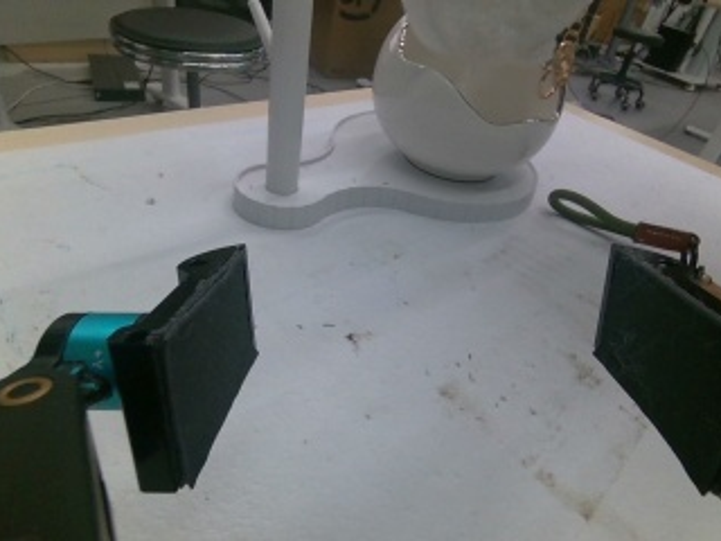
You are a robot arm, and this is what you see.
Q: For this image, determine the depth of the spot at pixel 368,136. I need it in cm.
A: 40.2
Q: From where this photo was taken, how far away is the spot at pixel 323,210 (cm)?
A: 31.3
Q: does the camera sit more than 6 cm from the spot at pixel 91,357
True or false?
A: True
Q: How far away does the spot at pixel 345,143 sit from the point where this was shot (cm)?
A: 38.6
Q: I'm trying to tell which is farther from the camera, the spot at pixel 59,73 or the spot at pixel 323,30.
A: spot at pixel 323,30
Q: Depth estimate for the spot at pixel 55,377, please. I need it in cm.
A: 6.7
